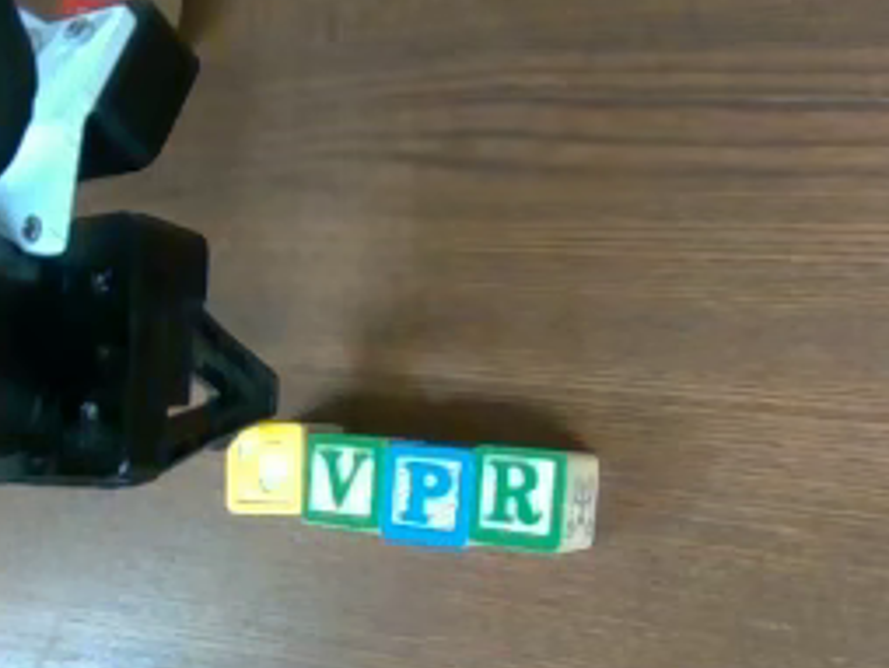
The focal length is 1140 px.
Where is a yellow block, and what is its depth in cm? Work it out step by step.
Location: (271, 445)
Opposite edges: (266, 424), (266, 512)
Apparent span = 512 − 424 = 88 px
True span ≈ 2.9 cm
Distance from the camera = focal length × true span ÷ apparent span = 1140 × 2.9 ÷ 88 = 37.6 cm
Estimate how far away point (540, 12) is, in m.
0.369
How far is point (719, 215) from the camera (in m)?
0.345
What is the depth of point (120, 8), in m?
0.296
